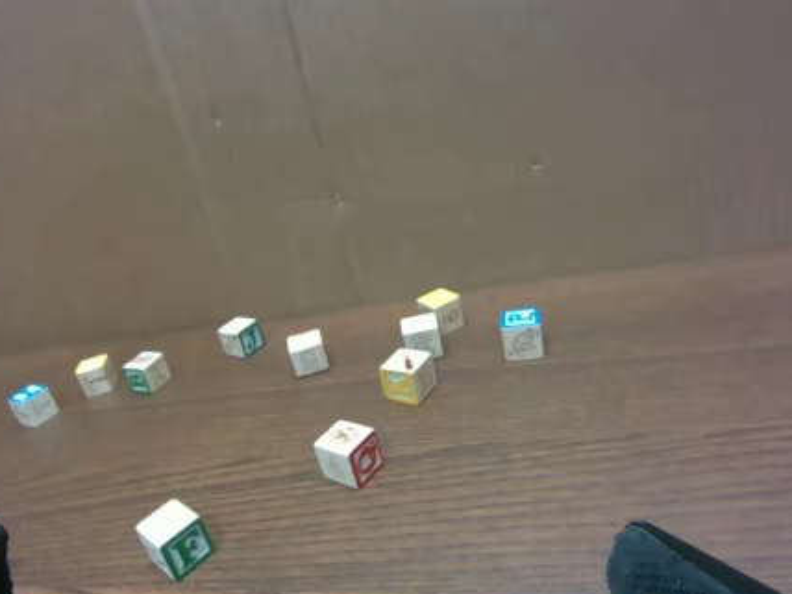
What is the fingertip distance to the pale cube near column 174, row 535? In millimeters, please. Just the number.

280

